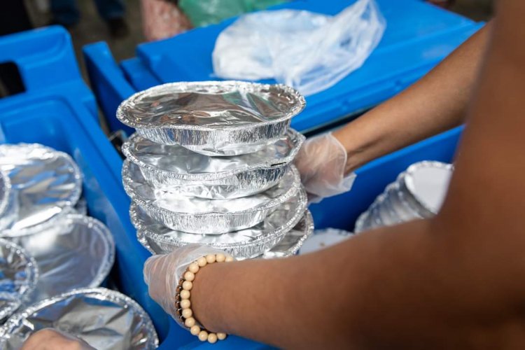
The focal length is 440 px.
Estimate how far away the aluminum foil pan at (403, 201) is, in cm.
99.6
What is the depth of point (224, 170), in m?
0.623
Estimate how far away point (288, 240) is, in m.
0.695
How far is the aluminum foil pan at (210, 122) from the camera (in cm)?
64.2
